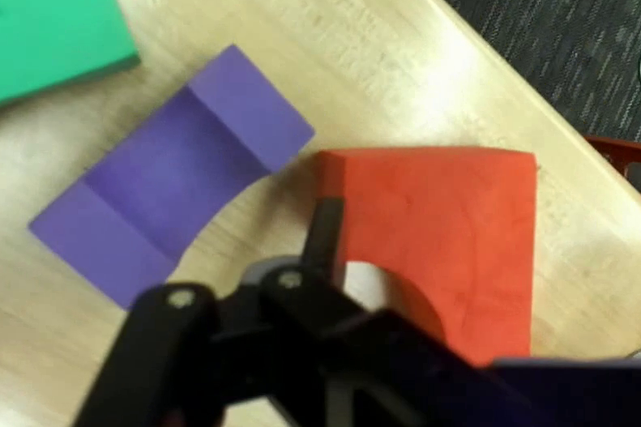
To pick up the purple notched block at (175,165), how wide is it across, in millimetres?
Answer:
35 mm
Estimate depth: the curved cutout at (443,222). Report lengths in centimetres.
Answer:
20.1 cm
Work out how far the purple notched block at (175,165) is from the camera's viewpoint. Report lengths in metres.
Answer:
0.177 m
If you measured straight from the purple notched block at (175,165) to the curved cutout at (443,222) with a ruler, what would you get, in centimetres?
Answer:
8.7 cm
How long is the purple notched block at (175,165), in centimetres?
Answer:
7.5 cm
